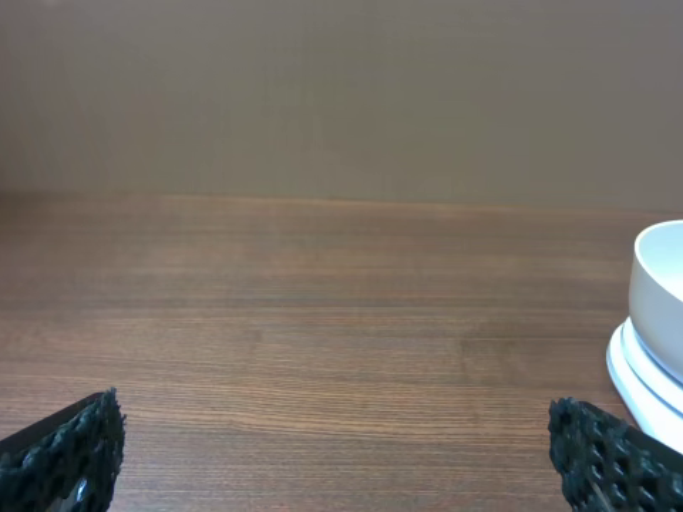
What is the range offset of the spot at (241,83) behind the spot at (460,427) in centimetres?
Approximately 24.9 cm
Quick check: how far is the spot at (460,427) from the spot at (225,393) in centimetres?
Approximately 16.0 cm
Any idea how far the spot at (293,241) is from the spot at (241,83) in centimetres?
Approximately 20.2 cm
Range to the spot at (293,241) in centimetres?
Approximately 51.3 cm
Is the spot at (225,393) farther from the camera than the spot at (3,125)?
No
Compute the depth of the spot at (364,54) in camera coordinates. [centimetres]
Approximately 52.6 cm
